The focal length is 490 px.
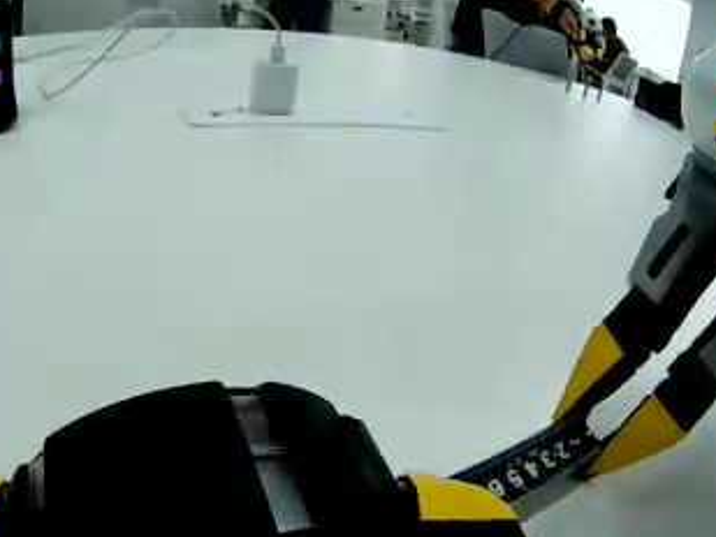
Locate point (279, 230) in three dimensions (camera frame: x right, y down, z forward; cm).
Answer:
(-4.8, -2.3, 29.4)

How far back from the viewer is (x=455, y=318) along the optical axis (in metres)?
0.263

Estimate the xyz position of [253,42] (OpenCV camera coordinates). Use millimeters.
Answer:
(-174, -421, 831)

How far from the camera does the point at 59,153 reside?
12.75 inches

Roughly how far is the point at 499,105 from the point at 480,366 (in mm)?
638

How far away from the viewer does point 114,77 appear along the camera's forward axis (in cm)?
52.6

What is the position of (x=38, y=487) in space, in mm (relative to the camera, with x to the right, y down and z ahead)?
(-56, 42, 70)

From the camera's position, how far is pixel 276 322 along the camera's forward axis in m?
0.226

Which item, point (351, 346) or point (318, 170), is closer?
point (351, 346)

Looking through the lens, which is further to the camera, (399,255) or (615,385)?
(399,255)

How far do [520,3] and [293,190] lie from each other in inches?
52.44

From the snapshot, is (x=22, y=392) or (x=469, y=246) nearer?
(x=22, y=392)

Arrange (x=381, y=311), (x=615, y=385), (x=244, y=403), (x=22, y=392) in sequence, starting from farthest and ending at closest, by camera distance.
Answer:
(x=381, y=311)
(x=615, y=385)
(x=22, y=392)
(x=244, y=403)

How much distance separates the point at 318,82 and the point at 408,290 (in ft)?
1.464

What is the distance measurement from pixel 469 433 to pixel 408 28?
571.3cm

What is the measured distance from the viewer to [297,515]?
2.82 inches

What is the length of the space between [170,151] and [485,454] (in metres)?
0.312

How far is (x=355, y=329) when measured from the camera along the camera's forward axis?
0.235m

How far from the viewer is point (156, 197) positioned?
29.7 centimetres

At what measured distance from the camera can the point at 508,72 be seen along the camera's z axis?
1.173 m

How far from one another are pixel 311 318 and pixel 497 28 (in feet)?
4.618

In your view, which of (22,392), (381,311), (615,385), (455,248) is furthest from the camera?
(455,248)

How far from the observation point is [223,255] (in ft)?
0.849
